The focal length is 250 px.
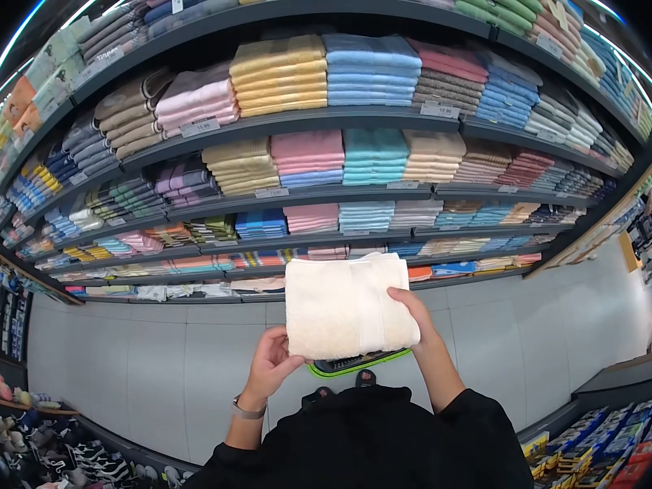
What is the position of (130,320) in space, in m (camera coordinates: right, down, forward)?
(-1.706, 0.628, 1.594)

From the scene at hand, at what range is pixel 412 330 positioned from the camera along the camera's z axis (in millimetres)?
341

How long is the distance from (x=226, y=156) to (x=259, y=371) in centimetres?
52.2

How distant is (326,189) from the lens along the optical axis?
2.509ft

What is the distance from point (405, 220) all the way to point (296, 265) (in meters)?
0.65

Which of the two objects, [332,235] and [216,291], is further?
[216,291]

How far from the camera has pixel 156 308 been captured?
164.6 cm

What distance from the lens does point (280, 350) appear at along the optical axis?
362mm

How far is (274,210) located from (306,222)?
133mm

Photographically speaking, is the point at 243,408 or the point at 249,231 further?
the point at 249,231

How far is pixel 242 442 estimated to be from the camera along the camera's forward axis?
1.013ft

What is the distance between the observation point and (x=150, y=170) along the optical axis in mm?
654

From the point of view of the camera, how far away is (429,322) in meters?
0.36

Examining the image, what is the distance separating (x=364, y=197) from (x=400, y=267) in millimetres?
436

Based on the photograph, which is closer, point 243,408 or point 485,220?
point 243,408

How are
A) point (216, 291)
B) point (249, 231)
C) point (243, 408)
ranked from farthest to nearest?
point (216, 291) > point (249, 231) > point (243, 408)

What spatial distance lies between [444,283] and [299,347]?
1379 millimetres

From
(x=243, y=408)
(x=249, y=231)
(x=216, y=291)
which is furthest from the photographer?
(x=216, y=291)

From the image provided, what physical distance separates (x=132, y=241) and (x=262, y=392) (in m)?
0.99

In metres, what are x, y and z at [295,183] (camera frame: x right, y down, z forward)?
(-0.091, -0.184, 0.729)

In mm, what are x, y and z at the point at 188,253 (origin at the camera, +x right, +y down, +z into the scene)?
(-613, 32, 992)

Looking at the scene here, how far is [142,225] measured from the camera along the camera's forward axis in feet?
2.59

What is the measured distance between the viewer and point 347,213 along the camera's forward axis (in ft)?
2.80
